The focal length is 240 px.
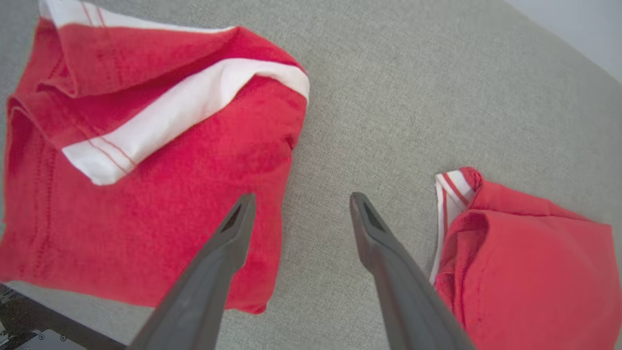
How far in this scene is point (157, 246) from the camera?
140mm

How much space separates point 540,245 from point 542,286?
3.1 cm

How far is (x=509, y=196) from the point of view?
195 mm

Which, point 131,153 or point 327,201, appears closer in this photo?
point 131,153

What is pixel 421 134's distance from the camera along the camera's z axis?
20.1cm

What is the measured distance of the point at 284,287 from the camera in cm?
17.9

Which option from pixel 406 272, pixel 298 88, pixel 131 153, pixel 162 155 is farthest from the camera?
pixel 298 88

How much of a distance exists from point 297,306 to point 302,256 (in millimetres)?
39

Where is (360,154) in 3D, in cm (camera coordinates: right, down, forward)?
(4.0, -1.5, 18.9)

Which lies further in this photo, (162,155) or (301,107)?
(301,107)

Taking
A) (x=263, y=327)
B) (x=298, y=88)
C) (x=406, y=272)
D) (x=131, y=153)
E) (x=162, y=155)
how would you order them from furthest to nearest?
1. (x=263, y=327)
2. (x=298, y=88)
3. (x=162, y=155)
4. (x=131, y=153)
5. (x=406, y=272)

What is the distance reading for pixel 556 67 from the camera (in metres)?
0.258

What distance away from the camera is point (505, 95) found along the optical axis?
227 mm

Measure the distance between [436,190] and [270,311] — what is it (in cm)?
16.3

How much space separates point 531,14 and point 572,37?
0.232ft

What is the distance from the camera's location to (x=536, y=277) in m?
0.169

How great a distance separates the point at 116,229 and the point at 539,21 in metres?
0.460

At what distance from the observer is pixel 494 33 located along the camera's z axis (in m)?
0.242

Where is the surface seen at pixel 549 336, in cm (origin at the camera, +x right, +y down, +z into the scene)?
(18.3, 12.5, 17.1)

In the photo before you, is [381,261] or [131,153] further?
[131,153]

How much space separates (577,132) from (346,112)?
267 millimetres

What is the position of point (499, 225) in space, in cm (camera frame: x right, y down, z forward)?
(12.5, 3.5, 15.5)

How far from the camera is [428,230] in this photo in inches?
7.64
